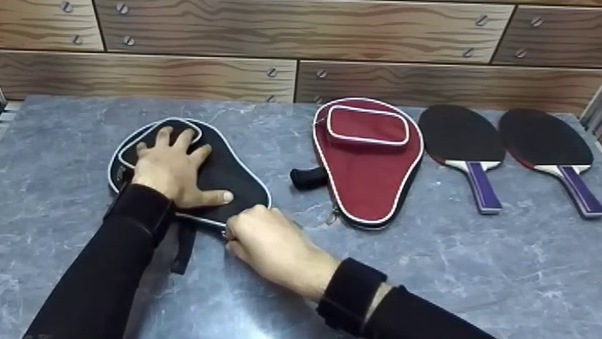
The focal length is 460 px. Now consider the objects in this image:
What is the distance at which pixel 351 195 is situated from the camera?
2.453 feet

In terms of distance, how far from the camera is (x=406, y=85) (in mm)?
888

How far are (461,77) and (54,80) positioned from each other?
78.2cm

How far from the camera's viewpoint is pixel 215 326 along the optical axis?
61.2cm

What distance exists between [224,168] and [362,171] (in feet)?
0.761

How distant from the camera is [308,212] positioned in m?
0.740

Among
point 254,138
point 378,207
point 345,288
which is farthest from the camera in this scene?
point 254,138

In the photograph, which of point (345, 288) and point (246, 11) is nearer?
point (345, 288)

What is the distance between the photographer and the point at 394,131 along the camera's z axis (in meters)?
0.802

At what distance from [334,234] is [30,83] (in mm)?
646

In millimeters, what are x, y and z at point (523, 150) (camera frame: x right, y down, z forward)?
(397, -37, 854)

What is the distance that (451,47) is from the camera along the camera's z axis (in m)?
0.826

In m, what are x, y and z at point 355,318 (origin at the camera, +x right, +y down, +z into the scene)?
(0.057, 0.158, 0.518)

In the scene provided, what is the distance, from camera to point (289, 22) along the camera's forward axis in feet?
2.485

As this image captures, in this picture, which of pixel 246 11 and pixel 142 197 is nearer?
pixel 142 197

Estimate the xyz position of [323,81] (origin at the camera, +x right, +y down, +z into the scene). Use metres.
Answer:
(0.042, -0.169, 0.864)

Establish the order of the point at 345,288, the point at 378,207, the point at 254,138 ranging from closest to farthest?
the point at 345,288, the point at 378,207, the point at 254,138

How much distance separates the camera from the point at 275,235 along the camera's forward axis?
571 millimetres

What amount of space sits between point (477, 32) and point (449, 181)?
0.264 m

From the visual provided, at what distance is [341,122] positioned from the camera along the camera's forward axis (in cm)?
80.2

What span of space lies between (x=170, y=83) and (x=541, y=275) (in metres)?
0.690

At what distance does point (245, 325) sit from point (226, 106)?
421 millimetres

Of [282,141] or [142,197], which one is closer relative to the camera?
[142,197]
